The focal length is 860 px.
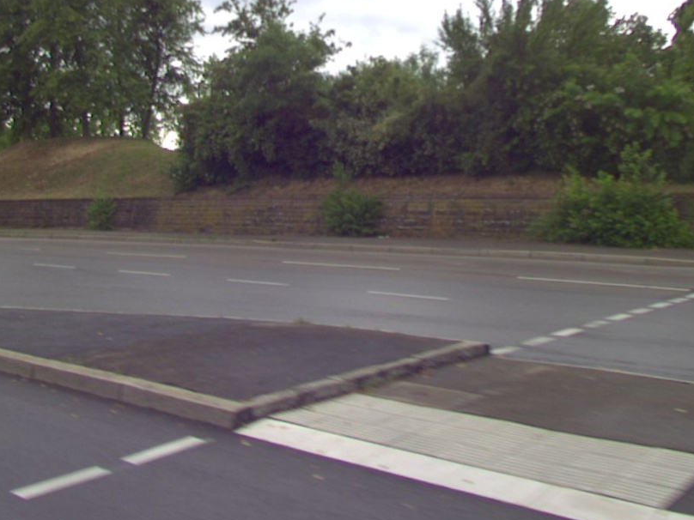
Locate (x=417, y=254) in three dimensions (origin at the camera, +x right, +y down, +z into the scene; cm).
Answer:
(150, -13, 1863)

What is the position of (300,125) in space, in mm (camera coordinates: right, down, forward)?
(-1528, -4199, 27258)

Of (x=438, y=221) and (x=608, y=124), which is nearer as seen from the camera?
(x=608, y=124)

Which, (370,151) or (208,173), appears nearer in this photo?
(370,151)

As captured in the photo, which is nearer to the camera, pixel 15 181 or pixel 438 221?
pixel 438 221

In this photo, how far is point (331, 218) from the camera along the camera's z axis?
2510 centimetres

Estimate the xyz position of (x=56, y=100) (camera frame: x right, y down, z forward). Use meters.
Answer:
(-15.28, -8.09, 43.52)

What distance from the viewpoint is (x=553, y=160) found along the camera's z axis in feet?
74.3

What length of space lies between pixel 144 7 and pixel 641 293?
1752 inches

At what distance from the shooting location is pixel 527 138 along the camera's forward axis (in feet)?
77.7

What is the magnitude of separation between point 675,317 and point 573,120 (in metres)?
12.9

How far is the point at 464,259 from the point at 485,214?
6.04m

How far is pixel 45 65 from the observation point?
4419 cm

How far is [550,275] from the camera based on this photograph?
47.3 feet

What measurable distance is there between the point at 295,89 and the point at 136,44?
23402mm

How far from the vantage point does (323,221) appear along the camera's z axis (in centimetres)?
2614

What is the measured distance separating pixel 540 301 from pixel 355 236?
41.6 feet

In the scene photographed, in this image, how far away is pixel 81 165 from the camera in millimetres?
39732

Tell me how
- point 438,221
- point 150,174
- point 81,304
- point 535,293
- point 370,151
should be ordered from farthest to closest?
point 150,174, point 370,151, point 438,221, point 535,293, point 81,304

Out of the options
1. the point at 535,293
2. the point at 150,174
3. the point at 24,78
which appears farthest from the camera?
the point at 24,78

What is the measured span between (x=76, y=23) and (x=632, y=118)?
31.0 metres

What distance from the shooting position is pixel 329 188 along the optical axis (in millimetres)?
26698

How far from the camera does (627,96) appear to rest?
21.5 meters
